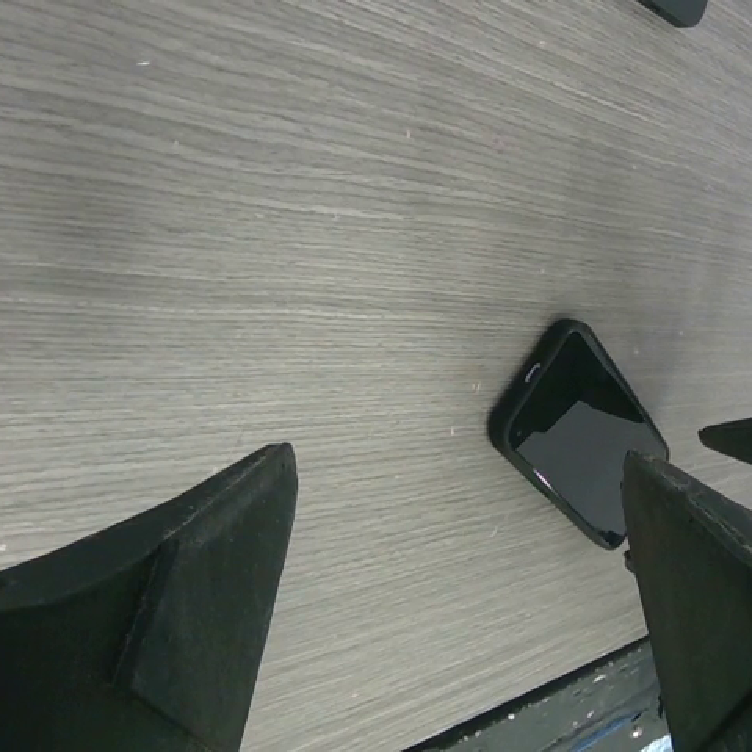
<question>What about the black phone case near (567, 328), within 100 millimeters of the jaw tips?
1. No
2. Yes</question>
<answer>1</answer>
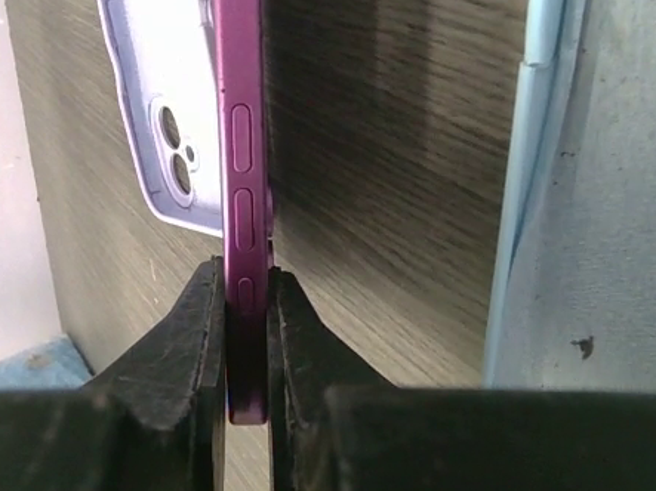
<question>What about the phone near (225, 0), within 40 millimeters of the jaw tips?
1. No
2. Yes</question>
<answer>1</answer>
